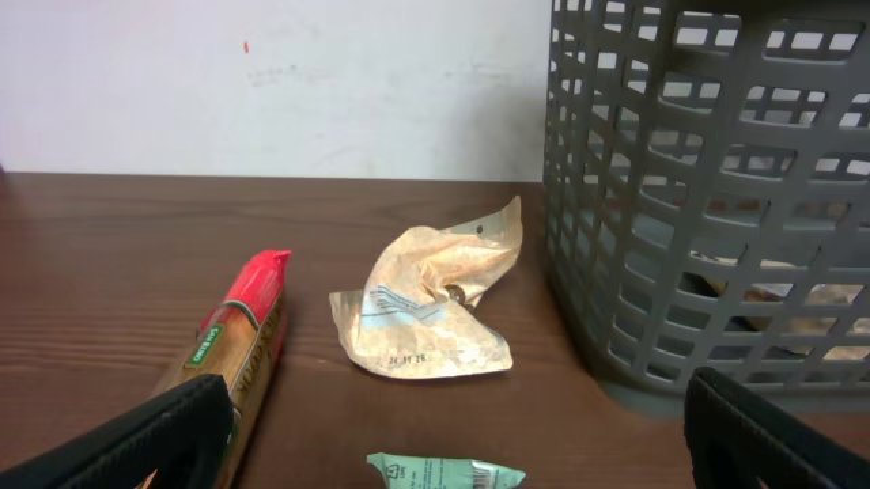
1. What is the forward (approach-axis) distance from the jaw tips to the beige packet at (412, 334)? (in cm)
17.3 cm.
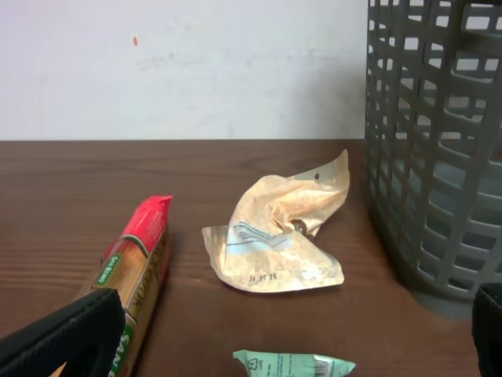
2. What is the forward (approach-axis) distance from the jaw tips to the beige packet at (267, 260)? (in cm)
17.2 cm.
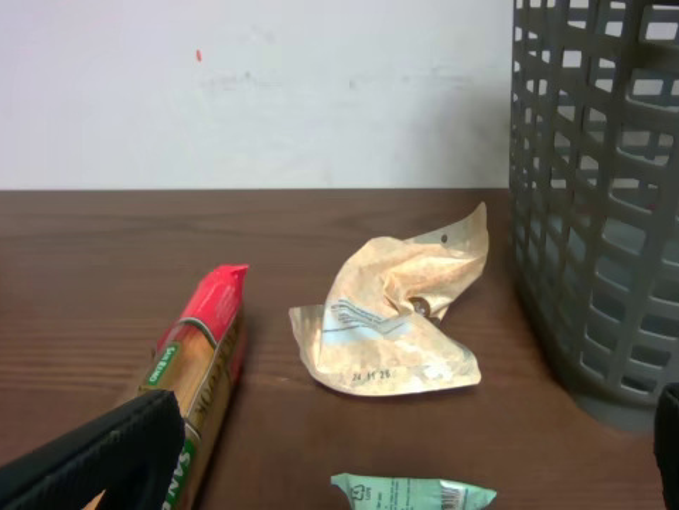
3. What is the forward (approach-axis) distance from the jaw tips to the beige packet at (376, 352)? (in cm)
17.2 cm.
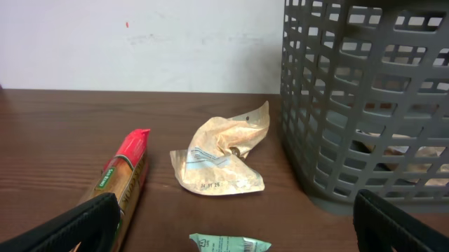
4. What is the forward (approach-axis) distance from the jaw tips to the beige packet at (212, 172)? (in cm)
17.3 cm.
